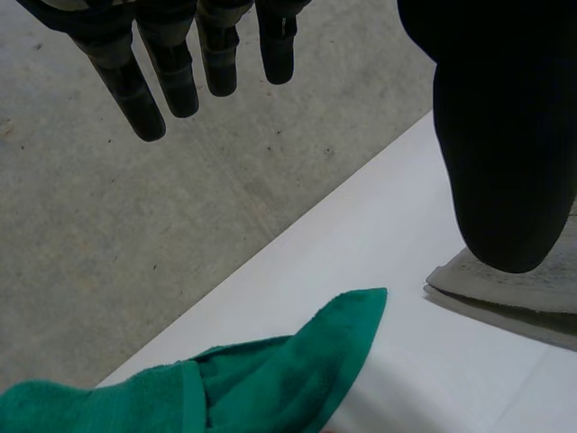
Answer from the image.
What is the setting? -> A plain white surface is seen from above, with a speckled grey floor beyond its edge.
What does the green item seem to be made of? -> Soft, fuzzy fabric
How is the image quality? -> The image is a bit soft and grainy, and the black gripper parts look very dark.
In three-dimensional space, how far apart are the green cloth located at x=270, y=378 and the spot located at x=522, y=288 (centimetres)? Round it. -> 20cm.
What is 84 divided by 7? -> 84 divided by 7 is 12.
